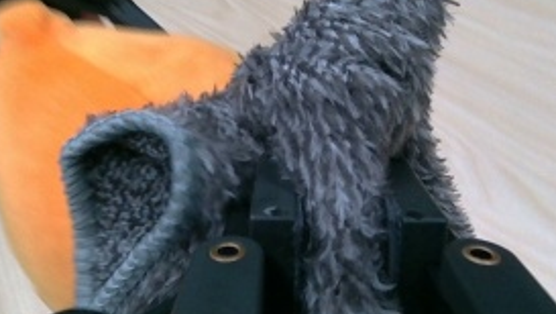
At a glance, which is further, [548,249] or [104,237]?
[548,249]

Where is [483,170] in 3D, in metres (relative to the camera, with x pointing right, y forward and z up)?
(0.108, 0.231, -0.007)

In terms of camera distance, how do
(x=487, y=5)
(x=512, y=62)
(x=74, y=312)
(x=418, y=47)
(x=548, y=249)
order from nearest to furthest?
(x=74, y=312), (x=418, y=47), (x=548, y=249), (x=512, y=62), (x=487, y=5)

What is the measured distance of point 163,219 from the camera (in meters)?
0.09

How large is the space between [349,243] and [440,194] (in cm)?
3.1

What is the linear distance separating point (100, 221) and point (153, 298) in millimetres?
22

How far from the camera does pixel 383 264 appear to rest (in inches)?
3.10

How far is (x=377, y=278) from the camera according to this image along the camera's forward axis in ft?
0.25

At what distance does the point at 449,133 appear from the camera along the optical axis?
0.825 ft

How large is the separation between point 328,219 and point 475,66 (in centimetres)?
25.3

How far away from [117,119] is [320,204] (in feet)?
0.15

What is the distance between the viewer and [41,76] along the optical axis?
122 millimetres

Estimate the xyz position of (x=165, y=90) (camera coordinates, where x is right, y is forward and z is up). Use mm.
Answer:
(-33, 131, 19)

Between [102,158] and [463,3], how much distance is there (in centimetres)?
32.8

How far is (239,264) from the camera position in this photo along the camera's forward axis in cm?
6.7

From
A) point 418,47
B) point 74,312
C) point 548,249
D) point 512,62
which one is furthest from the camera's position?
point 512,62

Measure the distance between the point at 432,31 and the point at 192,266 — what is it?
0.209ft

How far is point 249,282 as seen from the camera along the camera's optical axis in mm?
63

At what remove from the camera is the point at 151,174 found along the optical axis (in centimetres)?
9.7

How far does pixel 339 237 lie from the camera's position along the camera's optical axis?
0.08m

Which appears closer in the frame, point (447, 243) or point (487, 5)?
point (447, 243)

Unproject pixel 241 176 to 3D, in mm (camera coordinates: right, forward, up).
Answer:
(-7, 90, -4)

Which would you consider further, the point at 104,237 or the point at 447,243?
the point at 104,237
